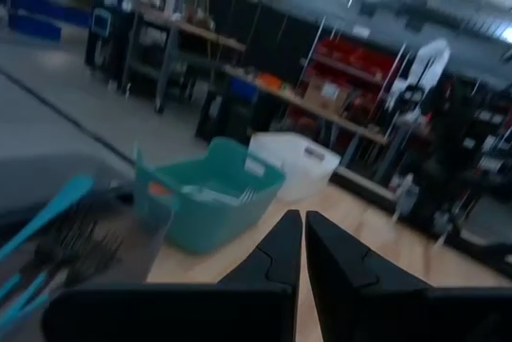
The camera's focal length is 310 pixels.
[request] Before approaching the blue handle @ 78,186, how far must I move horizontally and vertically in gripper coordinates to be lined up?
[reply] 209 millimetres left, then 59 millimetres down
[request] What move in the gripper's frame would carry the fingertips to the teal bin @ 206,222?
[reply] 89 millimetres left, then 106 millimetres down, then 194 millimetres forward
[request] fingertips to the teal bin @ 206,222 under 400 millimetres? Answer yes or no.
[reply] yes
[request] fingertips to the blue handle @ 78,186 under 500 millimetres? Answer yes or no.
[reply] yes
